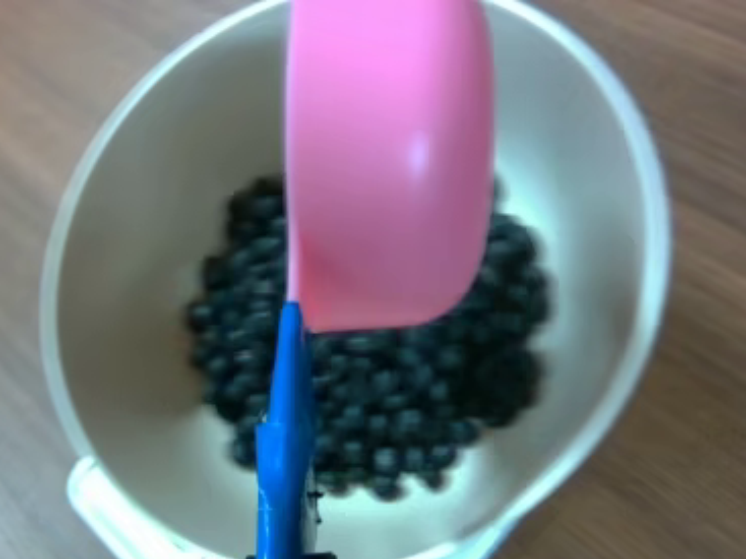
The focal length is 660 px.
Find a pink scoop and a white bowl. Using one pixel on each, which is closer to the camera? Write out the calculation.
Pink scoop: at (391, 57), depth ≈ 10.6 cm
White bowl: at (188, 139), depth ≈ 22.2 cm
Comparison: 10.6 < 22.2
Closer: pink scoop
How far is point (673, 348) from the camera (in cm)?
23.2
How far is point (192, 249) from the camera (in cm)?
24.2
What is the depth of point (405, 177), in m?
0.107
